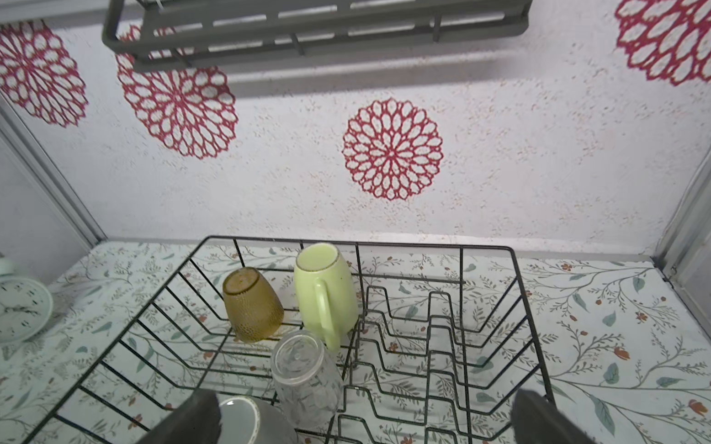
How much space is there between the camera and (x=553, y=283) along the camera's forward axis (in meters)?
0.468

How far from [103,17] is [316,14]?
14.77 inches

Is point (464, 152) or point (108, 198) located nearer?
point (464, 152)

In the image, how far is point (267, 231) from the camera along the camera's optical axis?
683 mm

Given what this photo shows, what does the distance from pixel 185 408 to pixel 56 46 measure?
717 millimetres

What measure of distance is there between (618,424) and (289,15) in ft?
1.937

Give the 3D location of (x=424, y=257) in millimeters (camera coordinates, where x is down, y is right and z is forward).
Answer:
(62, 128, 557)

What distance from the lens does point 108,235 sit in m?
0.792

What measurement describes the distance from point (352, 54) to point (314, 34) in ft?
0.330

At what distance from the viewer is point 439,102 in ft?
1.531

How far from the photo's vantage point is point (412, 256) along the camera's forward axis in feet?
1.851

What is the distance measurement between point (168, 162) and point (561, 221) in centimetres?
74.7

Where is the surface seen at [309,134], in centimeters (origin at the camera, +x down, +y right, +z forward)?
(-14.0, -7.8, 54.2)

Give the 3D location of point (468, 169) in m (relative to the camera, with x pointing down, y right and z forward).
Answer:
(-0.081, 0.192, 0.513)

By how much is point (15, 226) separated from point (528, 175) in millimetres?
985

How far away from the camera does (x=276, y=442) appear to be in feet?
0.825

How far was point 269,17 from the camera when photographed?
0.407 metres

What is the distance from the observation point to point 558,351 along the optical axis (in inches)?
15.04

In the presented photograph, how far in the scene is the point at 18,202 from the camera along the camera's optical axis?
651 millimetres

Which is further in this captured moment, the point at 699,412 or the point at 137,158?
the point at 137,158

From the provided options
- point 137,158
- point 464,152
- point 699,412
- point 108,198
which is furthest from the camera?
point 108,198

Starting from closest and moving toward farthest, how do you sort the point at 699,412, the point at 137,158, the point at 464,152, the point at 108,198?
the point at 699,412 < the point at 464,152 < the point at 137,158 < the point at 108,198

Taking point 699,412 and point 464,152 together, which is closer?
point 699,412
